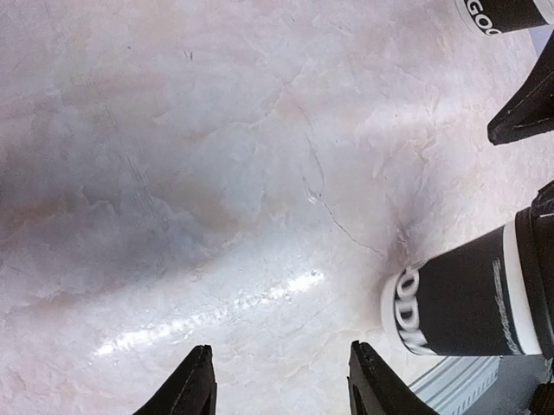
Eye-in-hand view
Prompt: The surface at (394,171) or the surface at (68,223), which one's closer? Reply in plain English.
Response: It's the surface at (68,223).

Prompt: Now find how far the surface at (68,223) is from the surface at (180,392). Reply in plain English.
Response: Around 120 mm, point to point.

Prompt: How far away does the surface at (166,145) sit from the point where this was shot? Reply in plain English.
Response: The surface at (166,145) sits about 155 mm away.

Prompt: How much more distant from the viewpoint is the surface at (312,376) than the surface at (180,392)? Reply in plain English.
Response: Something like 132 mm.

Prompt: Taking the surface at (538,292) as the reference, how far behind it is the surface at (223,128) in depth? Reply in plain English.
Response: 65 mm behind.

